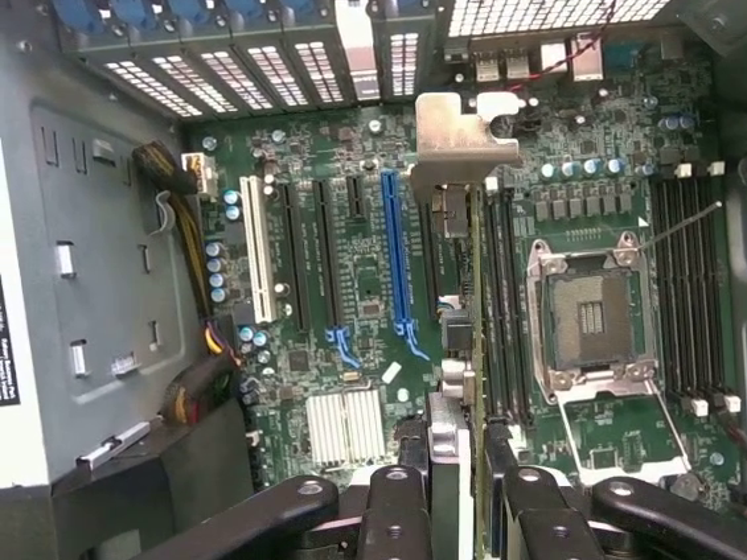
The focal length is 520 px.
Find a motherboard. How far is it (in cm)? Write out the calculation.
Location: (336, 278)
Opposite edges: (231, 318), (724, 271)
Apparent span = sqrt((724 - 231)^2 + (318 - 271)^2) = 495 px
Actual span: about 30.6 cm
Distance from the camera = focal length * actual span / apparent span = 520 * 30.6 / 495 = 32.1 cm
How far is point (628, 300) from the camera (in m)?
0.322
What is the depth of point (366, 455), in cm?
31.5
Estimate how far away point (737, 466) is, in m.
0.331
